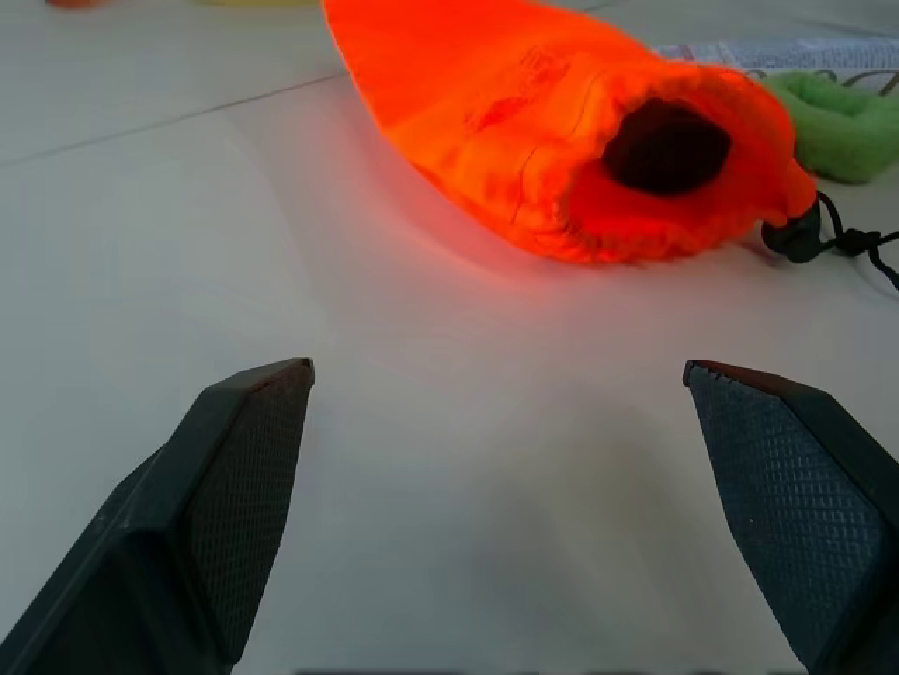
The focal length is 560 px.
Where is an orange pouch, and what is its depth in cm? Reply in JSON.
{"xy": [563, 141], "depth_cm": 14.8}
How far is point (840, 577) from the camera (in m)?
0.062
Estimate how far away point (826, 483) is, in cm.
6.5
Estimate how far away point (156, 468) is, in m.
0.064
